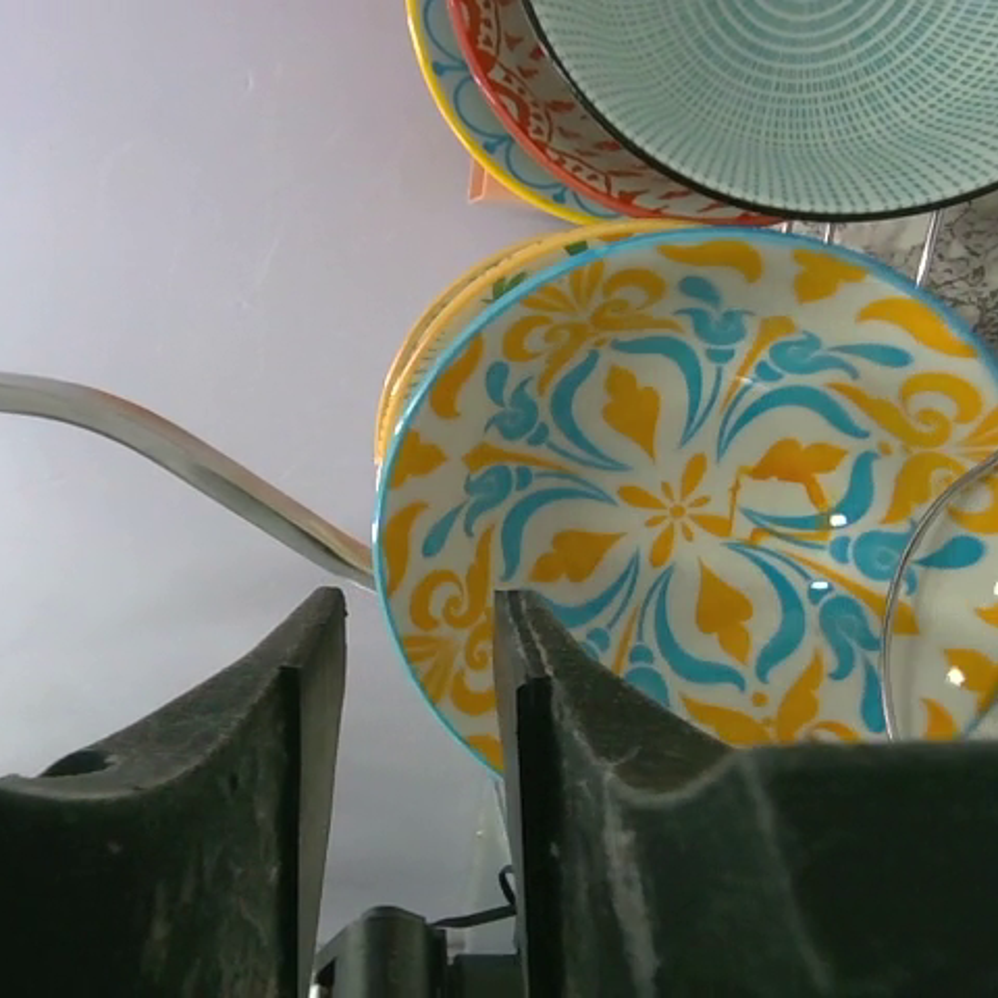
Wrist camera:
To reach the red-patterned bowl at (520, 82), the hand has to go right.
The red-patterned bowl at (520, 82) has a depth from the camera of 17 cm.
